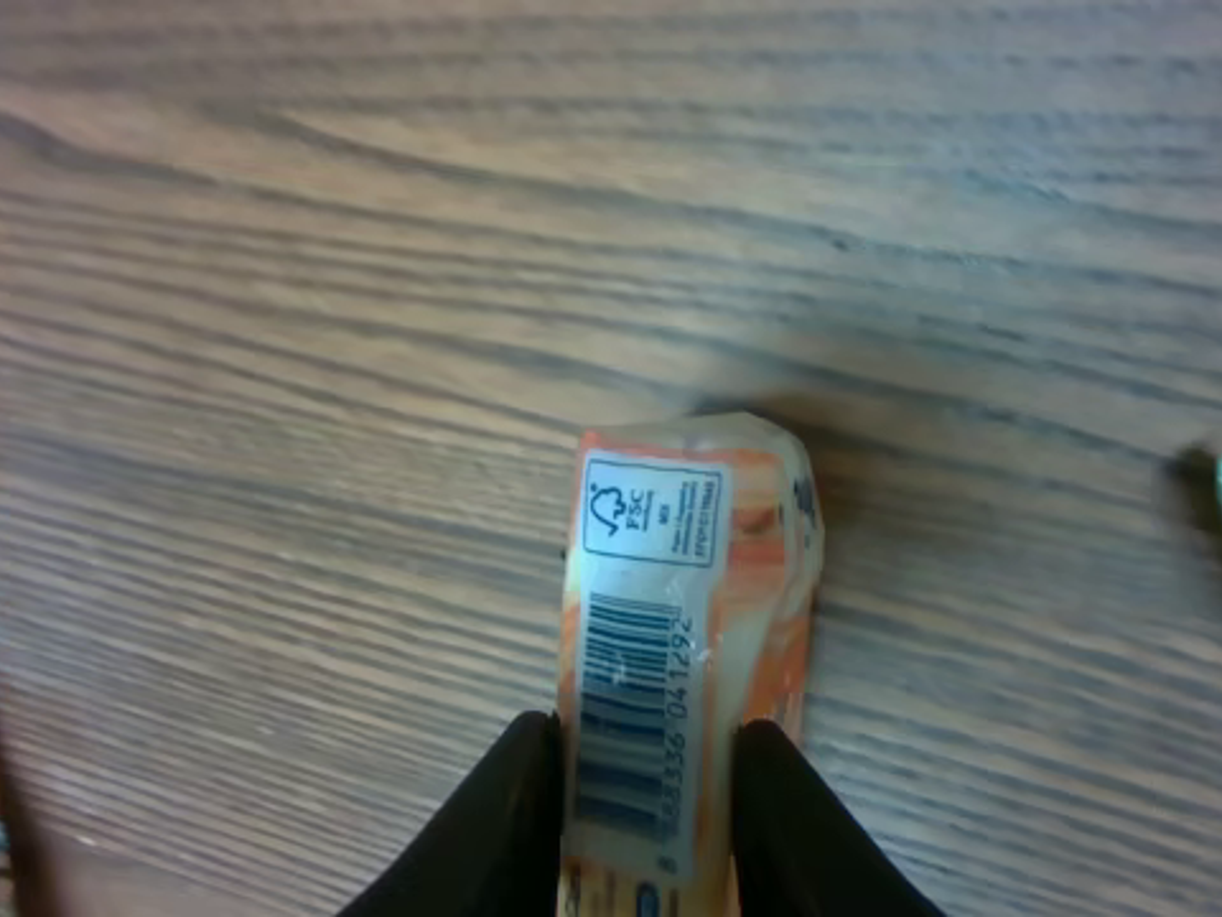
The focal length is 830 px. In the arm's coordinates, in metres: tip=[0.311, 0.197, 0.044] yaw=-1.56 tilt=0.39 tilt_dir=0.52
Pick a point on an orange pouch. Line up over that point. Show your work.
Orange pouch: pixel (693, 556)
Where the gripper would land: (653, 758)
Gap right in the picture ~ 0.004 m
Gap up in the picture ~ 0.024 m
Picture right, in the arm's axes = (cos(yaw), sin(yaw)) = (cos(-1.56), sin(-1.56)) = (0.011, -1.000)
Picture up, in the arm's axes = (-sin(yaw), cos(yaw)) = (1.000, 0.011)
Move = gap right * picture right + gap up * picture up = 0.004 * (0.011, -1.000) + 0.024 * (1.000, 0.011) = (0.024, -0.004) m
Goal = tip + move = (0.311, 0.197) + (0.024, -0.004) = (0.335, 0.193) m
Distance to move = sqrt(0.024**2 + (-0.004)**2) = 0.024 m
Lined up before moving (within 0.02 m)? 0.024 >= 0.02, so no
